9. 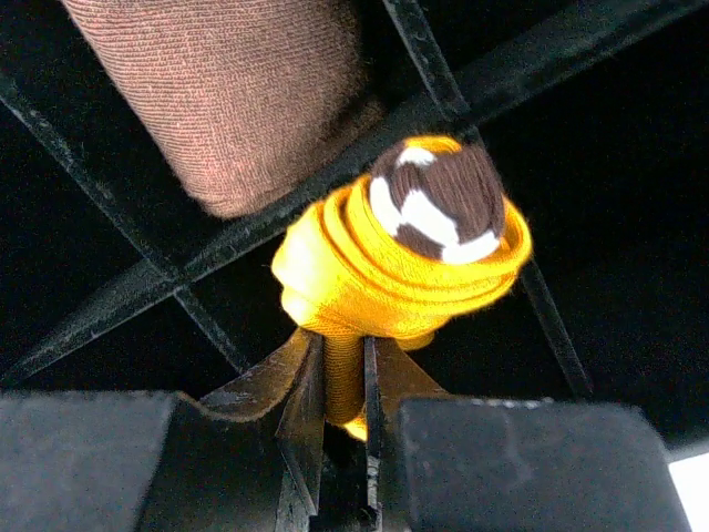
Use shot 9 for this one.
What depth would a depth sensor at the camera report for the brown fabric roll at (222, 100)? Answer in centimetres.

The distance between the lens and the brown fabric roll at (222, 100) is 9 cm.

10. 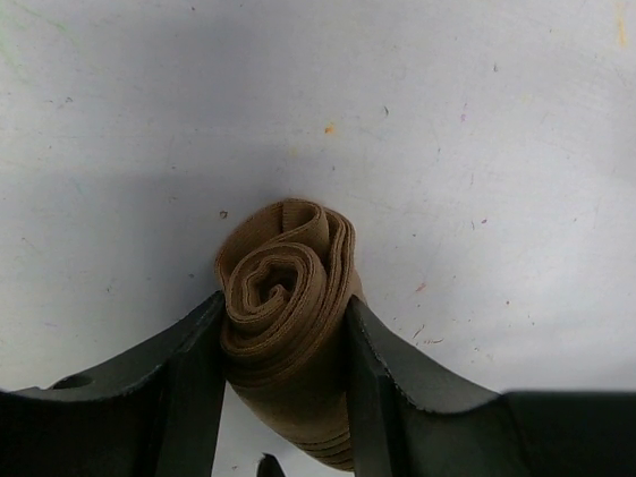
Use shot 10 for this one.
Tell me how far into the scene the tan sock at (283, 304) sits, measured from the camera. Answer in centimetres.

The camera sees the tan sock at (283, 304) at a depth of 13 cm.

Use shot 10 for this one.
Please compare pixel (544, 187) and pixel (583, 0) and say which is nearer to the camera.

In the comparison between pixel (544, 187) and pixel (583, 0), the closer to the camera is pixel (583, 0).

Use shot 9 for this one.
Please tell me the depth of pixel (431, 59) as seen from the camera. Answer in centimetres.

Pixel (431, 59) is at a depth of 8 cm.

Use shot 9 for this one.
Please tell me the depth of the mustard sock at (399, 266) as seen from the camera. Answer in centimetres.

The depth of the mustard sock at (399, 266) is 8 cm.

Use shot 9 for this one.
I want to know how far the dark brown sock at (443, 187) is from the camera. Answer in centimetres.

The z-distance from the camera to the dark brown sock at (443, 187) is 8 cm.

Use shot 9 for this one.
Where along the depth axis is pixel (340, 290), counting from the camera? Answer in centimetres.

The z-distance from the camera to pixel (340, 290) is 9 cm.

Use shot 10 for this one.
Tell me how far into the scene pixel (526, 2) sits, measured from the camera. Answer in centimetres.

Seen from the camera, pixel (526, 2) lies at a depth of 16 cm.

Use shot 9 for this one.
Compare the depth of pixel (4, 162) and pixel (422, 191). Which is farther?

Of pixel (4, 162) and pixel (422, 191), the one with the larger depth is pixel (4, 162).

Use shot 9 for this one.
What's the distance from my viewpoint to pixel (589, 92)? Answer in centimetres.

From the lens, pixel (589, 92) is about 13 cm away.

